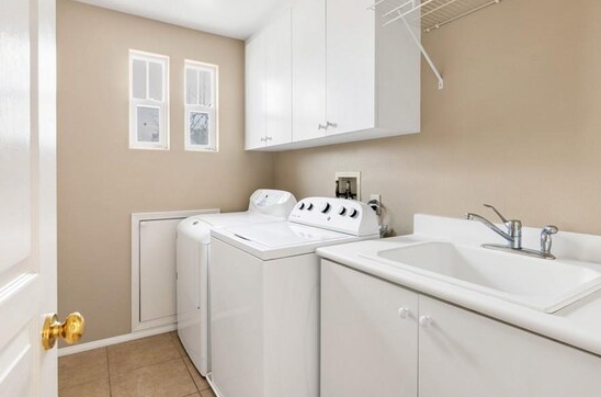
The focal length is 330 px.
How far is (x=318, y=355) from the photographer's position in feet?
5.15

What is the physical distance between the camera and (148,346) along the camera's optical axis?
2.53 m

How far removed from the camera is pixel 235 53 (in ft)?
9.62

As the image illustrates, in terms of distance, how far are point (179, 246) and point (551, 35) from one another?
251cm

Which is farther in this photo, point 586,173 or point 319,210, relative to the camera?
point 319,210

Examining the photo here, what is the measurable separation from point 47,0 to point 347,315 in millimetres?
1317

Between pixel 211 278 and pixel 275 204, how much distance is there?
32.9 inches

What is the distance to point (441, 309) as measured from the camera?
3.18ft

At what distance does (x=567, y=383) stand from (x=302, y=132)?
1.73 meters

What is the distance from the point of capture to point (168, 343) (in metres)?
2.56

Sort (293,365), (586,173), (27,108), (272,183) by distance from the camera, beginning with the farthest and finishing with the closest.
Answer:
1. (272,183)
2. (293,365)
3. (586,173)
4. (27,108)

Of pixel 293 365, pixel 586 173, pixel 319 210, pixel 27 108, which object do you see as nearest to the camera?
pixel 27 108

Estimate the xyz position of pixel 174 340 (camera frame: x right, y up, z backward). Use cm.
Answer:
(-99, -112, -261)

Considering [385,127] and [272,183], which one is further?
[272,183]

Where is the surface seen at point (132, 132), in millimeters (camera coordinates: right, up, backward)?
(-1344, 531, -2599)

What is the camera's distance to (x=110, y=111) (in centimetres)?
247

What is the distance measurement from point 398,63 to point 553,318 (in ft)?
4.38

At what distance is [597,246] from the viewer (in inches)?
47.1

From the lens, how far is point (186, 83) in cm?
280

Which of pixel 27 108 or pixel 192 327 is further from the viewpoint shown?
pixel 192 327

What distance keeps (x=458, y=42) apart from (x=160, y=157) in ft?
7.36

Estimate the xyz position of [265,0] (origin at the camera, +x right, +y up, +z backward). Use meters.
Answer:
(-0.24, 1.38, -2.25)

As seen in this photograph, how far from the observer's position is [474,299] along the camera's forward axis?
0.88m
